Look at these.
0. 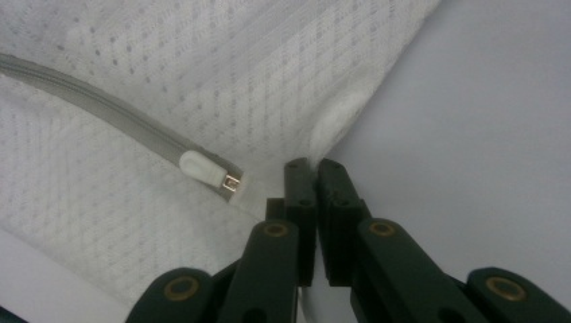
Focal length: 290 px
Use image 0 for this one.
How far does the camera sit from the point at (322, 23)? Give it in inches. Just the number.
4.7

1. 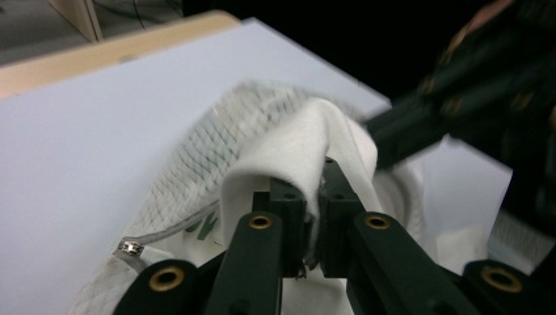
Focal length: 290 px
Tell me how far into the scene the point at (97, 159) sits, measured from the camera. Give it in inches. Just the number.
11.2

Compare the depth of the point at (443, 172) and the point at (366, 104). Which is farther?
point at (366, 104)

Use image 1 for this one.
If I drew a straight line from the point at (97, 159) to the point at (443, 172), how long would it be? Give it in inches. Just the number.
15.9

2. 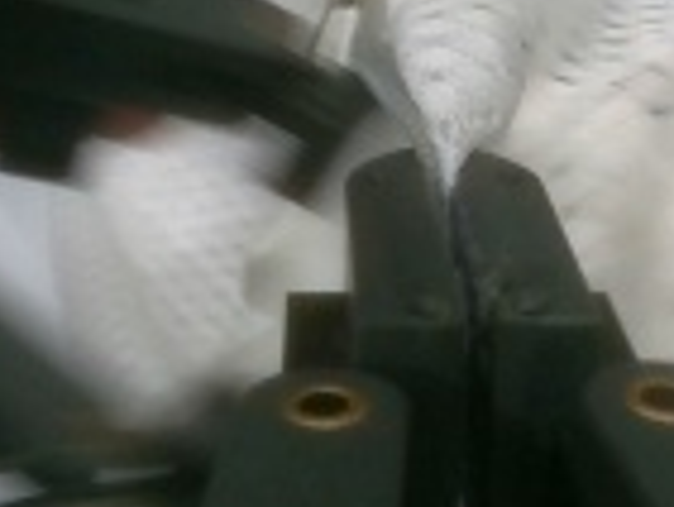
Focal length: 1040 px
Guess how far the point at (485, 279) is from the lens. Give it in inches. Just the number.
4.1

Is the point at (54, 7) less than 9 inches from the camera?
yes

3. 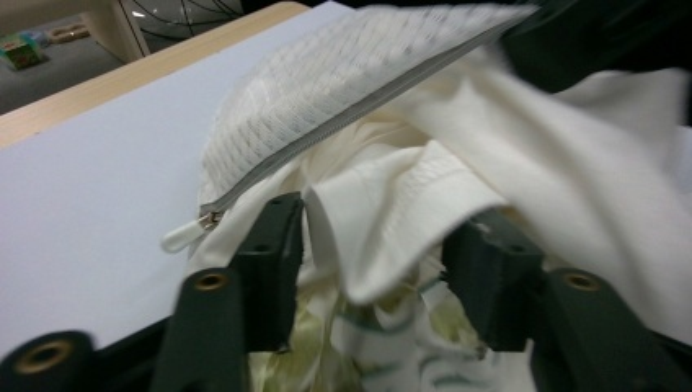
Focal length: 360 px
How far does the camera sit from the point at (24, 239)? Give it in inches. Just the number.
9.5

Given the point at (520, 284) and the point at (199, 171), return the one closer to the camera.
point at (520, 284)

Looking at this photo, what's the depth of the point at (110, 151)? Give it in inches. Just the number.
11.8

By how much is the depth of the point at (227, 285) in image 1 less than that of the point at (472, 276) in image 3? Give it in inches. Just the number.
1.3

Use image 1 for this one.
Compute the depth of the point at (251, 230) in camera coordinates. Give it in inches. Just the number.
2.6

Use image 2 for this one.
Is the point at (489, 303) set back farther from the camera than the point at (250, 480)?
yes

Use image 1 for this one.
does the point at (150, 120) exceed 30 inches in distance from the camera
no

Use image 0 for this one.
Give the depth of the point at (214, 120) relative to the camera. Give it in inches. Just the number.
5.2

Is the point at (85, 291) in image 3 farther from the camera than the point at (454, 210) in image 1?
no

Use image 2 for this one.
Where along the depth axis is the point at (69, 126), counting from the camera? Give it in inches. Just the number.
5.9

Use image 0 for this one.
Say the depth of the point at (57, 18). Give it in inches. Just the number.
5.1

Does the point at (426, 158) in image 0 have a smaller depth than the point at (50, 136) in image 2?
yes

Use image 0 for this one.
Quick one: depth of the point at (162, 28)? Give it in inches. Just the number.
4.9

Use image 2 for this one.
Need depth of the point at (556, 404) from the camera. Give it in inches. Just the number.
3.9

